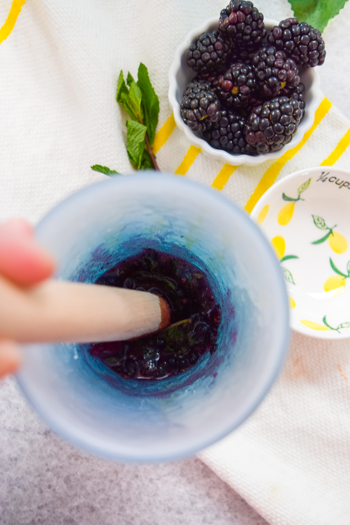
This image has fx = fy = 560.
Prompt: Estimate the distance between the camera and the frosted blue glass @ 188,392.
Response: 20.1 cm

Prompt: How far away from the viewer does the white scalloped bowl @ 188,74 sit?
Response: 27.5 cm

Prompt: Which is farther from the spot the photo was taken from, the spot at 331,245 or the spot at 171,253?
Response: the spot at 331,245

